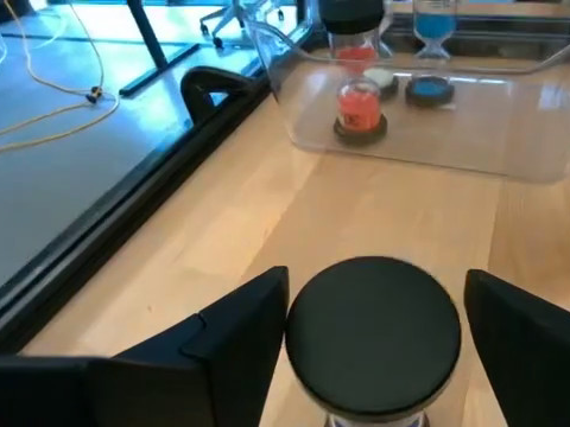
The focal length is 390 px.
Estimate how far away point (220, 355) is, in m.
0.062
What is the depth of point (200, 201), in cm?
29.9
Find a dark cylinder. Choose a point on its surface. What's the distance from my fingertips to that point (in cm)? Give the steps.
Where the fingertips would meet: at (375, 284), depth ~ 11.0 cm
Dark cylinder: at (372, 323), depth ~ 9.9 cm
Forward = object depth - fingertip depth = 9.9 - 11.0 = -1.1 cm
Right of the fingertips ~ -0.2 cm
Down from the fingertips ~ 0.8 cm
Distance = sqrt(forward**2 + right**2 + down**2) = sqrt((-1.1)**2 + (-0.2)**2 + 0.8**2) = 1.4 cm
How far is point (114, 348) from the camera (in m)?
0.217
